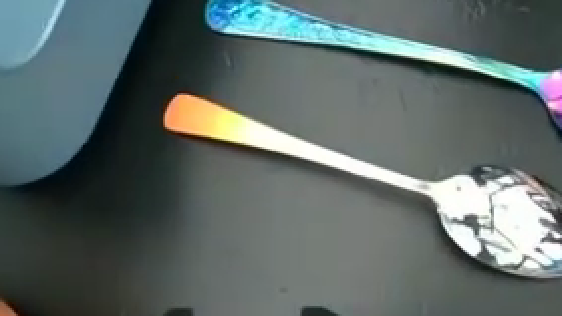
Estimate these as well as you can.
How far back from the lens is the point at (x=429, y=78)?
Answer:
approx. 26.5 cm
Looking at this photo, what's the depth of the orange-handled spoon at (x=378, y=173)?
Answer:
approx. 25.1 cm
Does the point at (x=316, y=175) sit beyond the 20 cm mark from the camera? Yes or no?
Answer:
yes
